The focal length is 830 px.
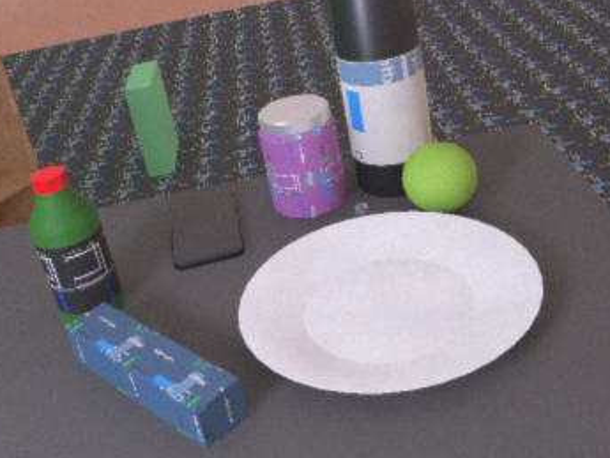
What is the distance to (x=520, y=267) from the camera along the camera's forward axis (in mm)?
708

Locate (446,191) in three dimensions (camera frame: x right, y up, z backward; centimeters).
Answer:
(13.7, 3.6, -80.4)

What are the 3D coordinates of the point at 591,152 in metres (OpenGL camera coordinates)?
(0.925, 0.246, -2.682)

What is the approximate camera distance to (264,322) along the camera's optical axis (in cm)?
71.0

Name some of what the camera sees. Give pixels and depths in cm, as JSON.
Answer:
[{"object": "plate", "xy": [389, 303], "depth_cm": 72.2}, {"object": "bottle", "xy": [73, 246], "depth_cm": 73.8}, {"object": "jar", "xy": [303, 156], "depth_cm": 83.7}]

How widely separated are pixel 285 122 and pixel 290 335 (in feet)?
0.756

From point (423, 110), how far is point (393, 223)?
5.26 inches

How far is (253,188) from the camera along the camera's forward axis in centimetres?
96.7

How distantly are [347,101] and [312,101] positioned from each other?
0.121ft

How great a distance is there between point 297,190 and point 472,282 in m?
0.219

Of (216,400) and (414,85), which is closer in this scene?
(216,400)

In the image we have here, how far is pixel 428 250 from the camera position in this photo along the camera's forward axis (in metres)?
0.776

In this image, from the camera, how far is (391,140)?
0.854 meters

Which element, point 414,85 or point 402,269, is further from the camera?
point 414,85

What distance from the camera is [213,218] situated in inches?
35.55

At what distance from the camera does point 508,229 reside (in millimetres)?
797

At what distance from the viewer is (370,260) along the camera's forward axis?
2.571 ft
